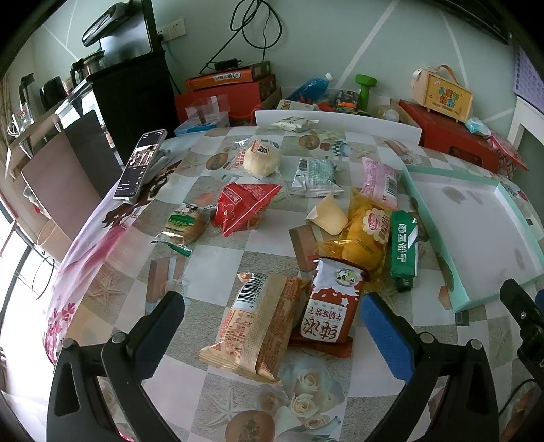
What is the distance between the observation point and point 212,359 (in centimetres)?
13.2

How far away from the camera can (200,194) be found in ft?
0.989

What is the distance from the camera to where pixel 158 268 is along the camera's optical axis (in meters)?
0.224

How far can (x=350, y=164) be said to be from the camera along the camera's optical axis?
0.319 m

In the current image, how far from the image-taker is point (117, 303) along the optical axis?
18.7cm

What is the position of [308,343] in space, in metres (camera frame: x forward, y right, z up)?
(0.147, 0.029, -0.086)

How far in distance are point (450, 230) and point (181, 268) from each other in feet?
1.171

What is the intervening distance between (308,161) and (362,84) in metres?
0.497

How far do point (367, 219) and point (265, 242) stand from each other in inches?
4.42

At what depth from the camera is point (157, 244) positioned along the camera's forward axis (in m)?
0.248

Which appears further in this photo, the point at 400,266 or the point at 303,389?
the point at 400,266

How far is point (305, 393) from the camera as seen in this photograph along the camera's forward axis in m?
0.133

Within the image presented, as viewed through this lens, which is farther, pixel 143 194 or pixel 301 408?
pixel 143 194

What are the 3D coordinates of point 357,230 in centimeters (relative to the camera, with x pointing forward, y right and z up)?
(18.2, 8.0, 0.3)

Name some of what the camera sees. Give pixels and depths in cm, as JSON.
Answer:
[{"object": "patterned tablecloth", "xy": [217, 262], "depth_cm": 22.3}, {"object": "tan barcode packet", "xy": [253, 326], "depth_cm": 13.5}, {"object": "phone", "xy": [140, 164], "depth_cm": 33.1}, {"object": "red triangular packet", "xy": [245, 206], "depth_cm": 20.9}, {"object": "yellow cake packet", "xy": [366, 234], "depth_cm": 17.6}, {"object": "red-and-white biscuit packet", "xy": [331, 306], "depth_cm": 15.1}]

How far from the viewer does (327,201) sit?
0.213 metres

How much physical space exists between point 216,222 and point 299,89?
58.6 cm

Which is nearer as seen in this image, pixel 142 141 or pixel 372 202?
pixel 372 202
